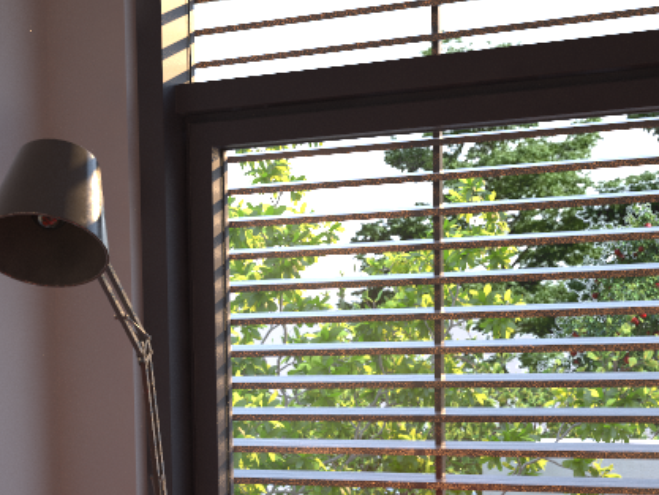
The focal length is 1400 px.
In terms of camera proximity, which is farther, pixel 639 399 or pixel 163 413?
pixel 163 413

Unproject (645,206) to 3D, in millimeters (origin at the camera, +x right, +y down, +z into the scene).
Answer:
(593, -71, 2772)

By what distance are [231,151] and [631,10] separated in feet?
2.80

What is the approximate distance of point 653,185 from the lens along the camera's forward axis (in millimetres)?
2770

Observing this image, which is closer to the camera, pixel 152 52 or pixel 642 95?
pixel 642 95

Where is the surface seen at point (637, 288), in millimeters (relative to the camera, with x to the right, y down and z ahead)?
(584, 84, 2768)

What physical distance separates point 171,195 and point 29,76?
0.39 m

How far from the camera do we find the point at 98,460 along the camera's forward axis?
9.72 ft

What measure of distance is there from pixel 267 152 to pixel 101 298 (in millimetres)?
471

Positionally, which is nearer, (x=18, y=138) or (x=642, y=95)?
(x=642, y=95)

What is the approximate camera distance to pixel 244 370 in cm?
304

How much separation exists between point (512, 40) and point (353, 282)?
567 mm

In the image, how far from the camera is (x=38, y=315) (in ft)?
9.69

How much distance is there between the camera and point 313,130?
2.97 metres

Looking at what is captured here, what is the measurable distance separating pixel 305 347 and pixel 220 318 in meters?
0.20

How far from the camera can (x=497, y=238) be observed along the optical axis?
287 cm

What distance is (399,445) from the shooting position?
2915 mm

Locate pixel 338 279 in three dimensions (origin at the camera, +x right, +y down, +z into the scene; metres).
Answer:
(0.02, 0.07, 2.98)

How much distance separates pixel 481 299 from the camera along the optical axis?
287 centimetres

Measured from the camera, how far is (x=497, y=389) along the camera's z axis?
285 cm

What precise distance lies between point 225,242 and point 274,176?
0.59 ft
